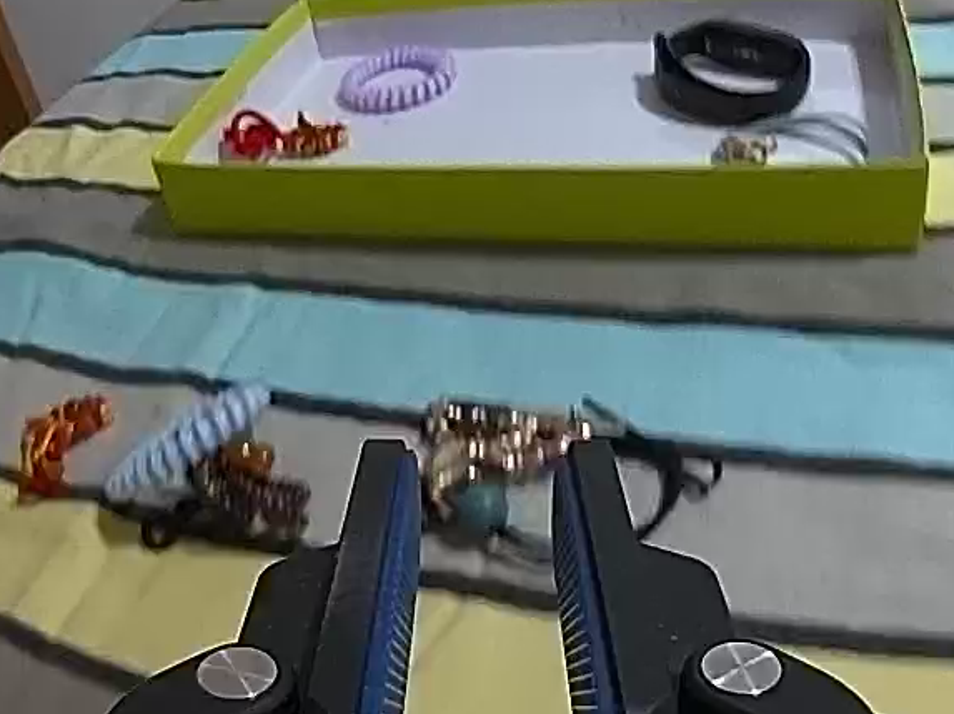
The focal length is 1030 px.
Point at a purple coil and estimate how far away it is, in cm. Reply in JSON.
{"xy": [397, 80], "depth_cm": 46.8}
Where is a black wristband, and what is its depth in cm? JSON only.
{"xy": [738, 50], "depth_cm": 41.4}
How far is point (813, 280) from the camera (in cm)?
30.9
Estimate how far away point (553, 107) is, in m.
0.422
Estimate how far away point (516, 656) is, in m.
0.224
